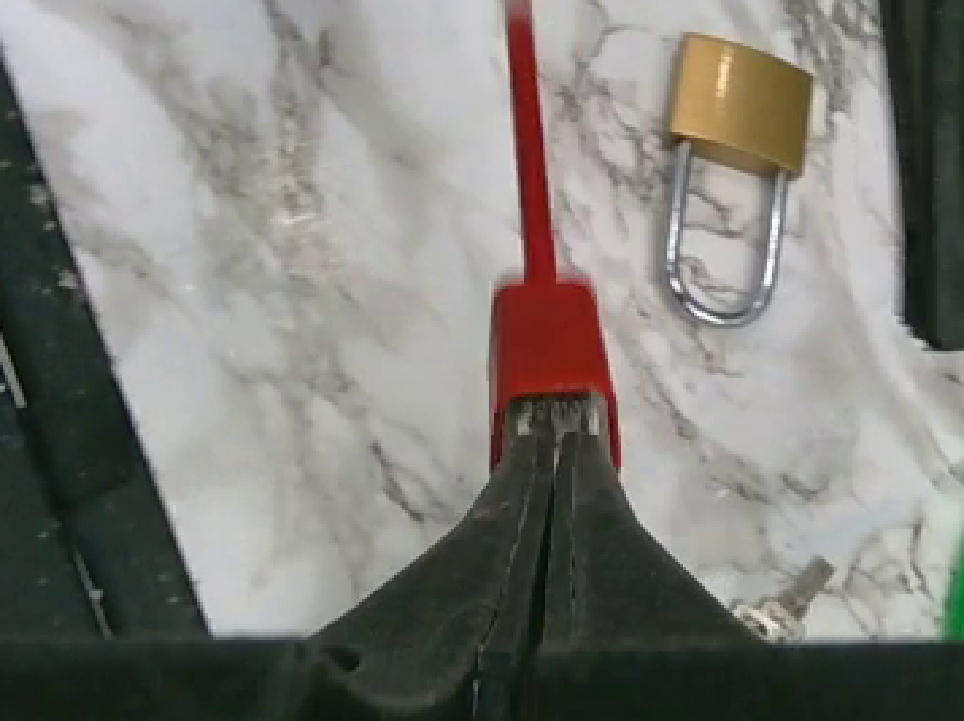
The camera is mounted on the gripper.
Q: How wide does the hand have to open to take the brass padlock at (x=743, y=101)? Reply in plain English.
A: The real width of the brass padlock at (x=743, y=101) is roughly 0.046 m.
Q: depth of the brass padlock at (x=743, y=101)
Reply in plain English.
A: The depth of the brass padlock at (x=743, y=101) is 0.408 m.
